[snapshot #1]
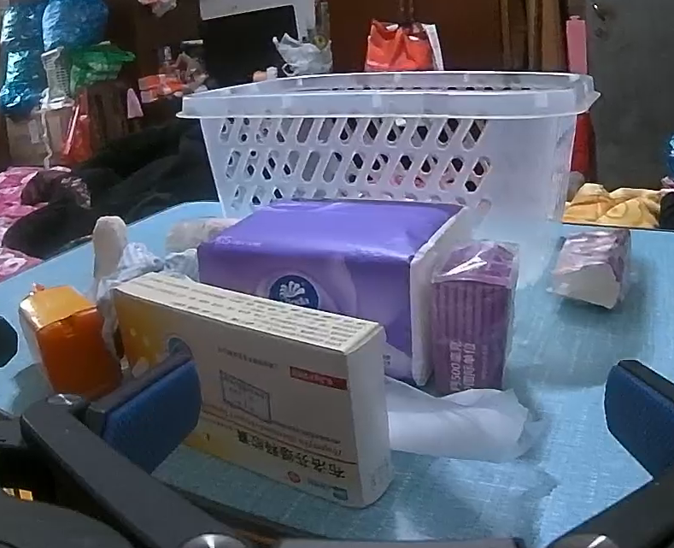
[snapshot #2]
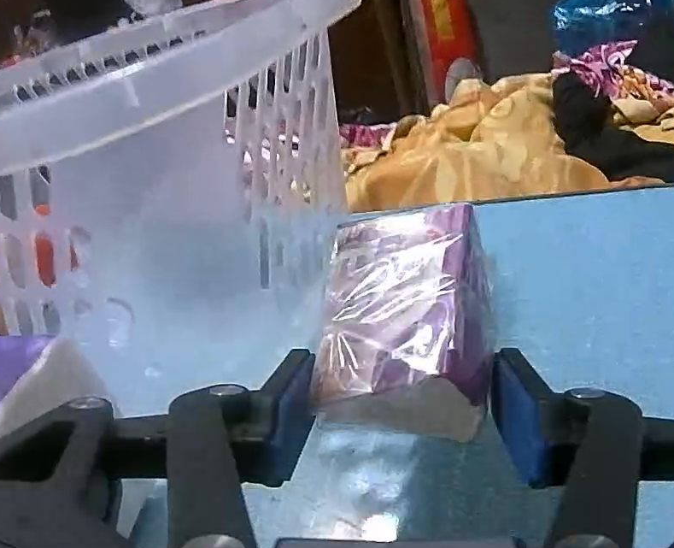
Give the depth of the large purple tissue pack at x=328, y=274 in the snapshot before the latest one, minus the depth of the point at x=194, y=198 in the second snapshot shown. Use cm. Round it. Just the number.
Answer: 11
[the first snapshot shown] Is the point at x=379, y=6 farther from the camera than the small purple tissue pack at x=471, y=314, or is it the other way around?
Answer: point at x=379, y=6
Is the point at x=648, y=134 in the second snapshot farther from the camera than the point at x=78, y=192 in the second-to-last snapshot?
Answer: nope
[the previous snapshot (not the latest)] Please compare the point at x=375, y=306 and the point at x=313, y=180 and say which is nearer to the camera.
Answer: point at x=375, y=306
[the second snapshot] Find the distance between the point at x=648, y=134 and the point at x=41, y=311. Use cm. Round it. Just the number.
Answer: 96
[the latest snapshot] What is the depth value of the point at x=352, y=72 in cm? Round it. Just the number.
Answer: 242
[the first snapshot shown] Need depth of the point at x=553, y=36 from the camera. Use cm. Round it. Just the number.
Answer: 262
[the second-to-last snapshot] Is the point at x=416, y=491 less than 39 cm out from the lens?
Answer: yep
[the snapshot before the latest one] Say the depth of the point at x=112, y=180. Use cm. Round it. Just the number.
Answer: 163
